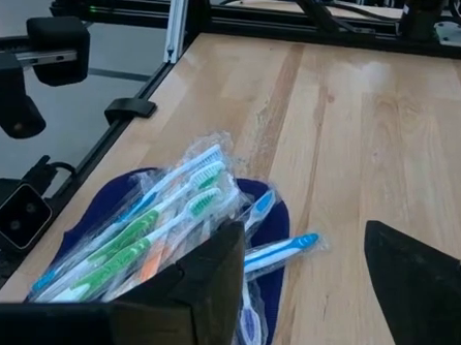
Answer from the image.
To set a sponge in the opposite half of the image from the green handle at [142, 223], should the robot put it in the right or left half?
Right.
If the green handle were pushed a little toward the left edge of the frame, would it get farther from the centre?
Yes.
